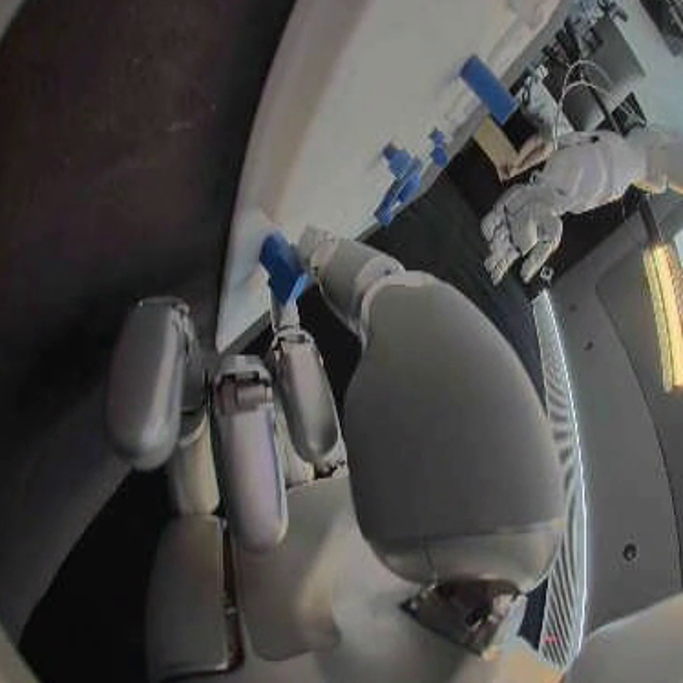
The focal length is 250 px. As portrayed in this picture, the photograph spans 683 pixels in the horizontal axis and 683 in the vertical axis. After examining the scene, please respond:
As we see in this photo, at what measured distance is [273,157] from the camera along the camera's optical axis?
7.3 centimetres

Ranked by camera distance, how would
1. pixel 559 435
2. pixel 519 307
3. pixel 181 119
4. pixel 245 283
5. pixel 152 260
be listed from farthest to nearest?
1. pixel 519 307
2. pixel 559 435
3. pixel 245 283
4. pixel 152 260
5. pixel 181 119

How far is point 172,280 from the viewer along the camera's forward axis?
8.8 cm

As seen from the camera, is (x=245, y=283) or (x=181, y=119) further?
(x=245, y=283)

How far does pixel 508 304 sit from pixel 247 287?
2299 mm

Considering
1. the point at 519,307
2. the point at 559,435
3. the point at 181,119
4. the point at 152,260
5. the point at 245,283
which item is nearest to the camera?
the point at 181,119

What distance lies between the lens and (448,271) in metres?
1.346

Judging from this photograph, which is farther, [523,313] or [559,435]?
[523,313]

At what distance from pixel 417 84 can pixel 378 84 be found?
37 millimetres

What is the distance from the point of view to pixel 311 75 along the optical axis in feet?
0.172

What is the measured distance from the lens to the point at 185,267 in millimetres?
91

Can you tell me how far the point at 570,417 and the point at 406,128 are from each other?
7.178 feet

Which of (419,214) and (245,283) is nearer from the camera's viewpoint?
(245,283)

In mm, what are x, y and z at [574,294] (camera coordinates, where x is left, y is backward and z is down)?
(-2568, -1947, -397)

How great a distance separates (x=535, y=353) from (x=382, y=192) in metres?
2.474

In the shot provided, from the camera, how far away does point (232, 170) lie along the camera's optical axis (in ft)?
0.252

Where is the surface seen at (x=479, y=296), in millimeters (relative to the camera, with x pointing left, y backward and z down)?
(-924, -1482, -238)

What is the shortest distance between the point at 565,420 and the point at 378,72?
2219 mm

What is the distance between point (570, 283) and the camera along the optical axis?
2077 mm

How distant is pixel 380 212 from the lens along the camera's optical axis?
0.284m

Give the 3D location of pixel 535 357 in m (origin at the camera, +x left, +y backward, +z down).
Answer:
(-1.812, -1.859, 0.130)

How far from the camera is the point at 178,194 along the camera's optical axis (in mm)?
64

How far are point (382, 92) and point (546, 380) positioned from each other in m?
2.508
